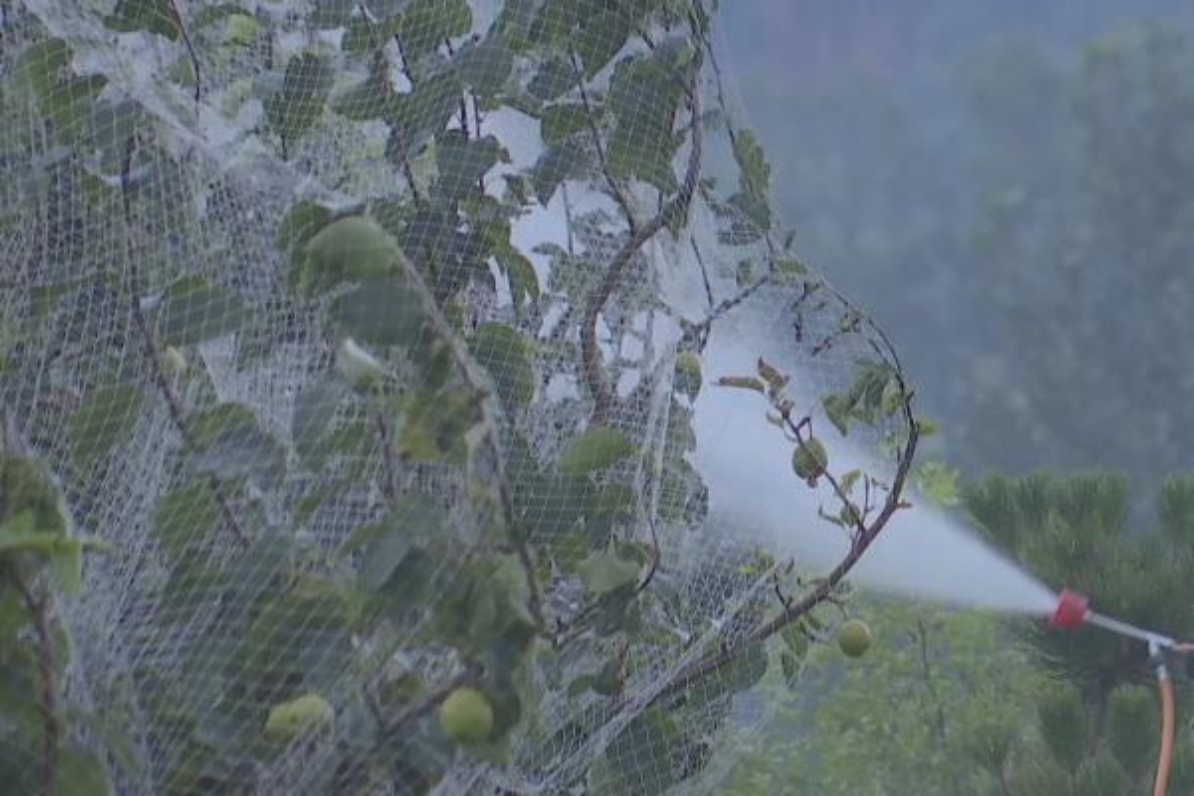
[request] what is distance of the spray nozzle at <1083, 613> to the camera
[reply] 16.1 ft
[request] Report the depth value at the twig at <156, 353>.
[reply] 11.5 ft
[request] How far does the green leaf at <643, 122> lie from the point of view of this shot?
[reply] 12.8 ft
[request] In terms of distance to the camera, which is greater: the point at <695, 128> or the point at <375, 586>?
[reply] the point at <695, 128>
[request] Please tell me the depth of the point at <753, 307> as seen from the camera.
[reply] 13.6 ft
